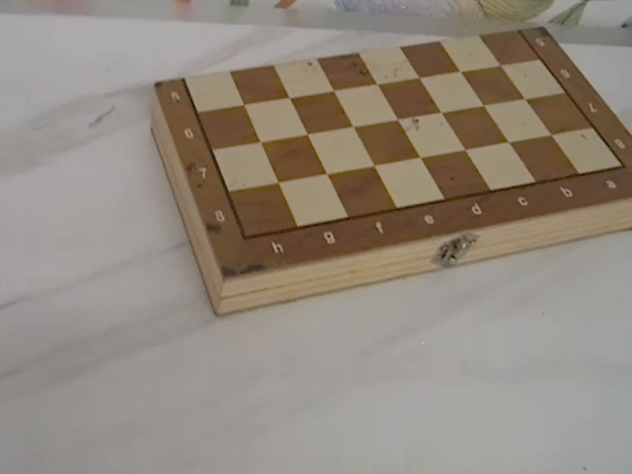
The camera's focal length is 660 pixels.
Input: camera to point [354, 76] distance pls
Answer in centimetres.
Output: Point [354, 76] has a depth from the camera of 38.0 centimeters.
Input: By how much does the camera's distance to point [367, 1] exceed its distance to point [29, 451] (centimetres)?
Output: Measured from the camera, point [367, 1] sits behind point [29, 451] by 25.6 centimeters.
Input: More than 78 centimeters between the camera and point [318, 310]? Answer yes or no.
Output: No.
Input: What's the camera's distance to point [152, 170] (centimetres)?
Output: Point [152, 170] appears at a camera distance of 34.7 centimeters.
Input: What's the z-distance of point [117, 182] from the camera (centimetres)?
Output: Measured from the camera, point [117, 182] is 33.7 centimeters away.
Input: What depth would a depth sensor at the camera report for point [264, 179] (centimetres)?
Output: In camera coordinates, point [264, 179] has a depth of 32.2 centimeters.
